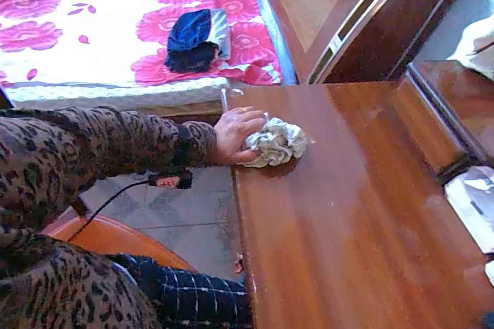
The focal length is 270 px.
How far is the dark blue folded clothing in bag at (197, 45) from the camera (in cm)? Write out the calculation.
Edges: (200, 9), (200, 73)
True size ≈ 22.7 cm
Apparent size = 73 - 9 = 64 px
Distance = focal length × true size / apparent size = 270 × 22.7 / 64 = 95.8 cm
